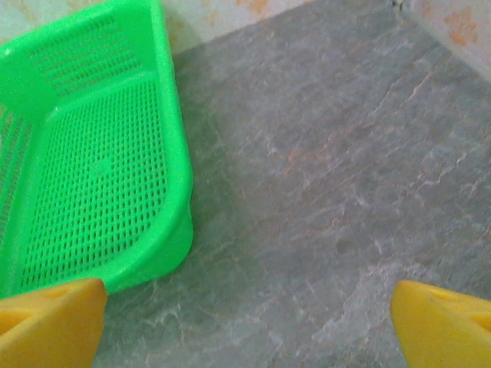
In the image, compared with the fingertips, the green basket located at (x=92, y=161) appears higher.
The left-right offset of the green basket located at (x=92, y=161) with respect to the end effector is 0.189 m left.
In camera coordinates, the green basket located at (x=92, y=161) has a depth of 0.360 m.
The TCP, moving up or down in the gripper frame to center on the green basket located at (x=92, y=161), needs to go 0.063 m down.
